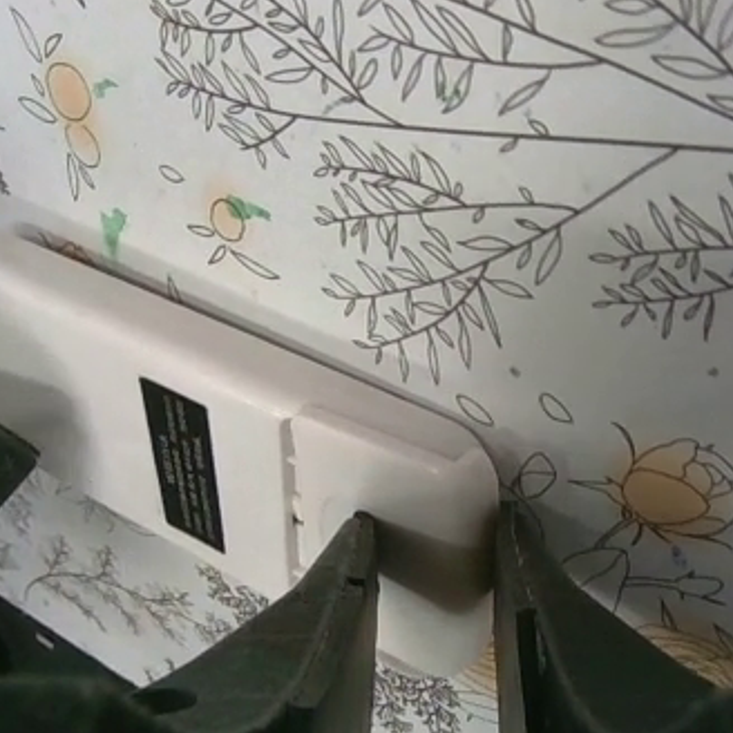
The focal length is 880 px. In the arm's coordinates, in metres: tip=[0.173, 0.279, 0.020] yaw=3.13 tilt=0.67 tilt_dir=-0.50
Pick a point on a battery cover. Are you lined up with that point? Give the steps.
Battery cover: pixel (369, 463)
Going straight down, the gripper lands at: (439, 533)
Error right in the picture: about -0.009 m
Error up in the picture: about 0.013 m
Picture right, in the arm's axes = (cos(yaw), sin(yaw)) = (cos(3.13), sin(3.13)) = (-1.000, 0.012)
Picture up, in the arm's axes = (-sin(yaw), cos(yaw)) = (-0.012, -1.000)
Move = error right * picture right + error up * picture up = -0.009 * (-1.000, 0.012) + 0.013 * (-0.012, -1.000) = (0.009, -0.013) m
Target = tip + move = (0.173, 0.279) + (0.009, -0.013) = (0.182, 0.266) m
Distance to move = sqrt(0.009^2 + (-0.013)^2) = 0.016 m
Lined up (within 0.02 m)? 0.016 < 0.02, so yes
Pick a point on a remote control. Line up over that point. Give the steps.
Remote control: pixel (213, 401)
Going straight down, the gripper lands at: (439, 533)
Error right in the picture: about -0.041 m
Error up in the picture: about 0.016 m
Picture right, in the arm's axes = (cos(yaw), sin(yaw)) = (cos(3.13), sin(3.13)) = (-1.000, 0.012)
Picture up, in the arm's axes = (-sin(yaw), cos(yaw)) = (-0.012, -1.000)
Move = error right * picture right + error up * picture up = -0.041 * (-1.000, 0.012) + 0.016 * (-0.012, -1.000) = (0.041, -0.016) m
Target = tip + move = (0.173, 0.279) + (0.041, -0.016) = (0.214, 0.263) m
Distance to move = sqrt(0.041^2 + (-0.016)^2) = 0.044 m
Lined up before the move (within 0.02 m)? 0.044 >= 0.02, so no
